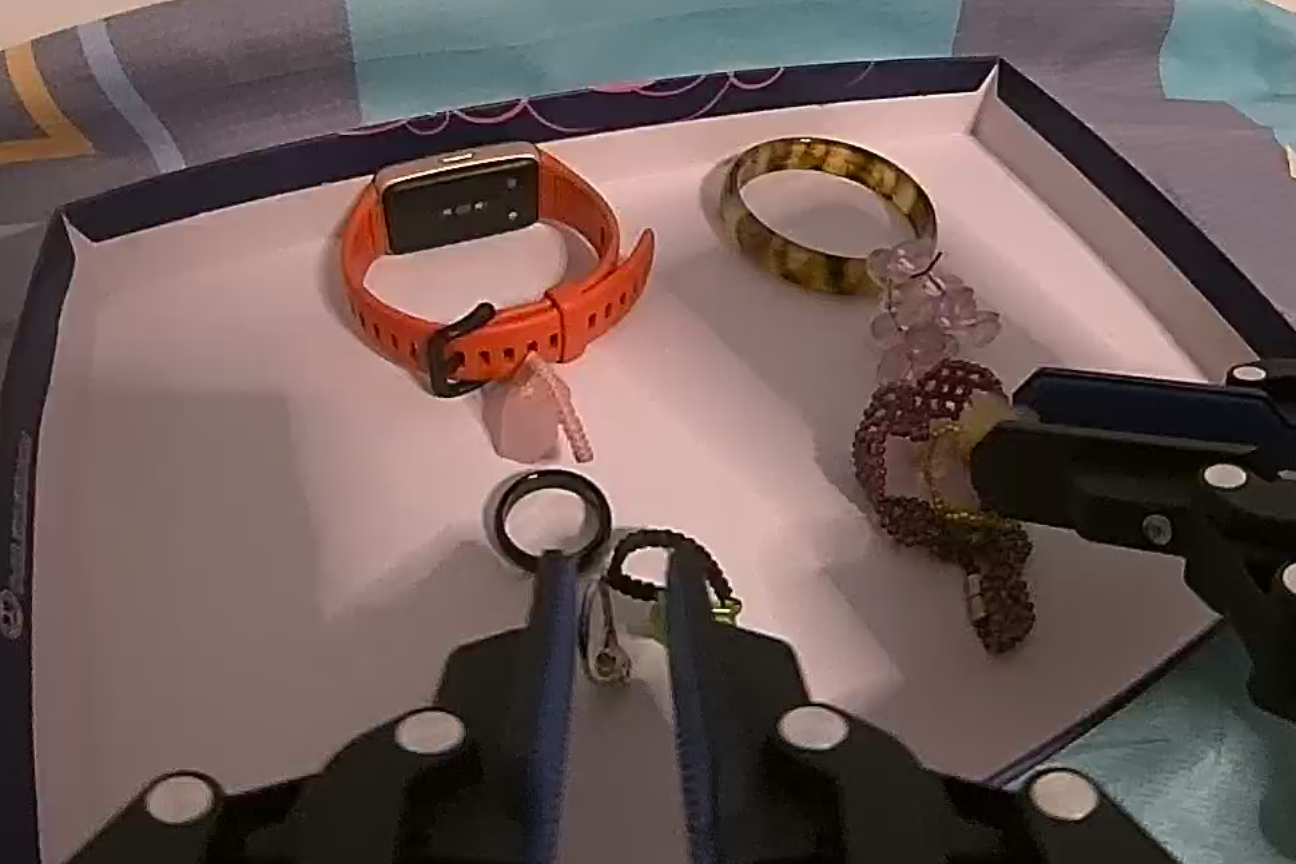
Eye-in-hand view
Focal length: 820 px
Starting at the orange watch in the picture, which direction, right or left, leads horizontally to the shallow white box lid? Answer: left
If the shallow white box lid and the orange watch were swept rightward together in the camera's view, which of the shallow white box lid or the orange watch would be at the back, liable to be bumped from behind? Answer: the shallow white box lid
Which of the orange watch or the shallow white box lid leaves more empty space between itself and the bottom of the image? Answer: the orange watch
